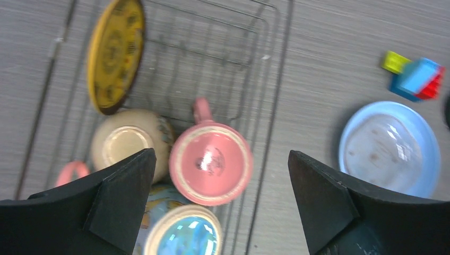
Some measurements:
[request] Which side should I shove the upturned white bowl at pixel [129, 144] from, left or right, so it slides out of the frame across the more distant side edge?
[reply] Left
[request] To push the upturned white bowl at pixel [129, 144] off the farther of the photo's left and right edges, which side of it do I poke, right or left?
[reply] Left
